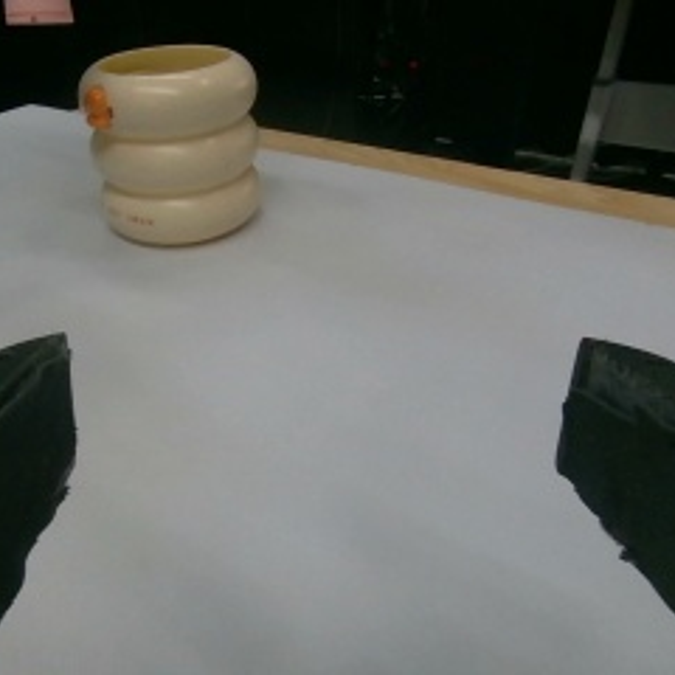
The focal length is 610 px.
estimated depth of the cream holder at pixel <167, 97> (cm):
31.9
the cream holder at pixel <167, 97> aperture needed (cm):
9.5
